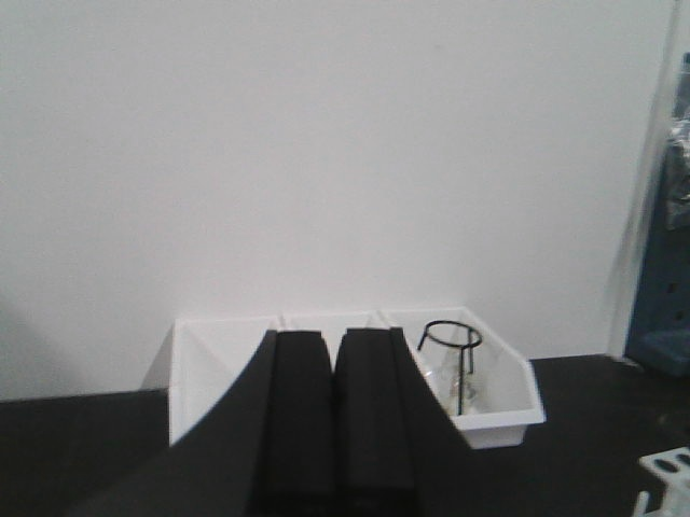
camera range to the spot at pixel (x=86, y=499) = 57.1 centimeters
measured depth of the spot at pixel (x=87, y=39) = 64.6 centimeters
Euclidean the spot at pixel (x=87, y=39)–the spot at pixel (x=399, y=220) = 49.0 centimeters
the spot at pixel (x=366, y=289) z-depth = 85.1 centimeters
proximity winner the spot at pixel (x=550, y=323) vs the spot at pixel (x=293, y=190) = the spot at pixel (x=293, y=190)
